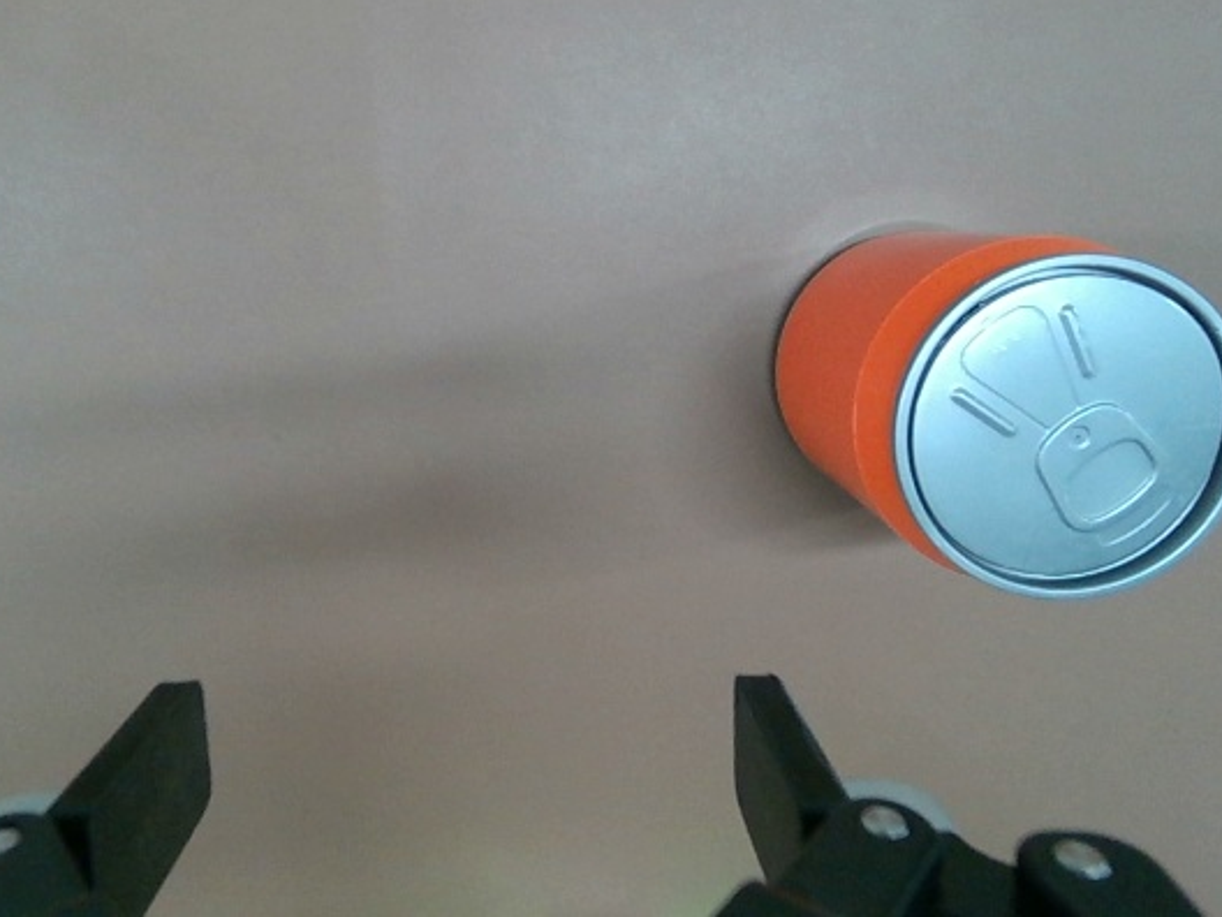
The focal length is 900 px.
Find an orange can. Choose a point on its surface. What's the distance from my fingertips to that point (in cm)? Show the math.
Where the fingertips would meet: pixel (472, 691), depth ~ 16.4 cm
Orange can: pixel (1031, 401), depth ~ 42.0 cm
Forward = object depth - fingertip depth = 42.0 - 16.4 = 25.6 cm
Right of the fingertips ~ 24.7 cm
Down from the fingertips ~ -4.2 cm
Straight-line distance = sqrt(forward**2 + right**2 + down**2) = sqrt(25.6**2 + 24.7**2 + (-4.2)**2) = 35.8 cm
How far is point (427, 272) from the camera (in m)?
0.61
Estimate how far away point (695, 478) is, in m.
0.63
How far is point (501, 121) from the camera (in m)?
0.60
